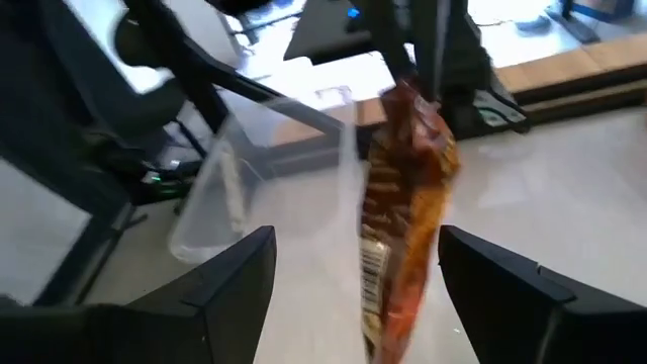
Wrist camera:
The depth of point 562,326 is 5.7 centimetres.
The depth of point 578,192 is 39.7 centimetres.
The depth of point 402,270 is 10.6 centimetres.
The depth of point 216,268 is 7.4 centimetres.
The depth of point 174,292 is 6.3 centimetres.
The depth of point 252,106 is 49.4 centimetres.
